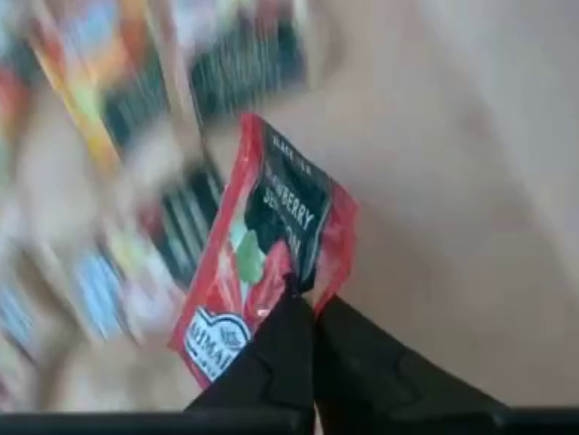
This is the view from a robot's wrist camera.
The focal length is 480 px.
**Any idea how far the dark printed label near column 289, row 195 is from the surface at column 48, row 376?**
135 mm

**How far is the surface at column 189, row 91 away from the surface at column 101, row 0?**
75 mm

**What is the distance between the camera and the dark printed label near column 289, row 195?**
110 mm

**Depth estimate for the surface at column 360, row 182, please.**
142 mm

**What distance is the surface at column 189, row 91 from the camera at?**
176 mm

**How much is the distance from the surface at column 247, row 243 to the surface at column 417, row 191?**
50 mm

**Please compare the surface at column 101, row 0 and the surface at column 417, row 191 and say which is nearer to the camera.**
the surface at column 417, row 191

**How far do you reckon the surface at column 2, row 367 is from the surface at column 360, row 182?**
163 mm

